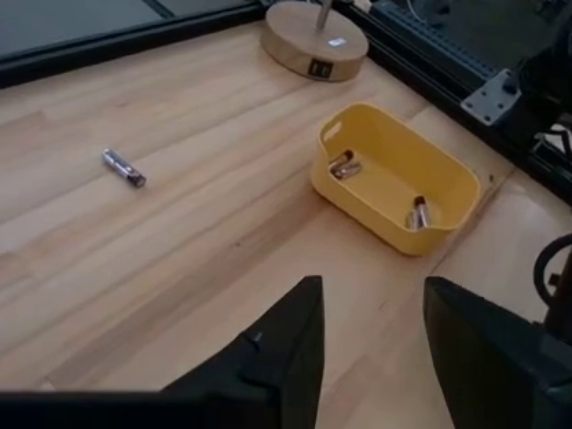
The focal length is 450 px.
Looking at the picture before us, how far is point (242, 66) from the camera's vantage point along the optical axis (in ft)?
1.768

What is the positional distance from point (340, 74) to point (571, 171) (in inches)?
12.92

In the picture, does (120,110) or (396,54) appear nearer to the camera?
(120,110)

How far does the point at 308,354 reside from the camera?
78 mm

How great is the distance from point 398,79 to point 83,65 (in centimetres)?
39.4

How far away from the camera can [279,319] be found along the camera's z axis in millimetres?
81

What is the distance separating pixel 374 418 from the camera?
0.310m

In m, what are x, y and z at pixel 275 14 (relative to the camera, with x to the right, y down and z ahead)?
(-0.012, -0.257, 0.577)

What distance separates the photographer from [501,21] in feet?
9.200

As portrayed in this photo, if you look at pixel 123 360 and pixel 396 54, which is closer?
pixel 123 360

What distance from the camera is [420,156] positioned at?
1.476ft

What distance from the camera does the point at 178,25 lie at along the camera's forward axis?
527 mm

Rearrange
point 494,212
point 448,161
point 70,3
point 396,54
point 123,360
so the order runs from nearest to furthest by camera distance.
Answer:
point 123,360 → point 448,161 → point 494,212 → point 396,54 → point 70,3

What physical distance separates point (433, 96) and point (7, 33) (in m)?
1.748

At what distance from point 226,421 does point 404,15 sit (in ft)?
2.597

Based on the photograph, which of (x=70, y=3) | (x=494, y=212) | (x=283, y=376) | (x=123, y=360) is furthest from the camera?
(x=70, y=3)

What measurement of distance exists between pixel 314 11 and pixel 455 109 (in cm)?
23.5

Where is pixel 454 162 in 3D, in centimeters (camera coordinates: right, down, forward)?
(16.9, -5.1, 43.0)

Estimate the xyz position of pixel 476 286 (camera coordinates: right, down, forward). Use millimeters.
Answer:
(183, 70, 411)

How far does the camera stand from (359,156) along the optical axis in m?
0.477

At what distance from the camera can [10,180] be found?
36.3 cm

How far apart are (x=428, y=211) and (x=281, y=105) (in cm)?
20.3

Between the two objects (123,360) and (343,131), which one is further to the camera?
(343,131)
